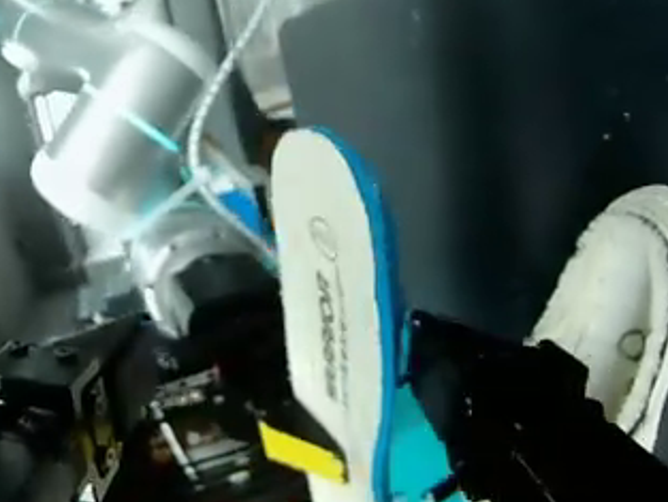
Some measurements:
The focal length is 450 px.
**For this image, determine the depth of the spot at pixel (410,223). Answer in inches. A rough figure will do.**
18

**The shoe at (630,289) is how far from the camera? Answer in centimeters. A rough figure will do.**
21

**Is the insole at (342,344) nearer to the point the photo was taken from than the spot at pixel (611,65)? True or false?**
True.

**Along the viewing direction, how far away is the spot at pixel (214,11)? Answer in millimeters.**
1104

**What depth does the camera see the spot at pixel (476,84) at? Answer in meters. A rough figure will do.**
0.29

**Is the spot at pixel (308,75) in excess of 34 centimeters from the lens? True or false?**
True.

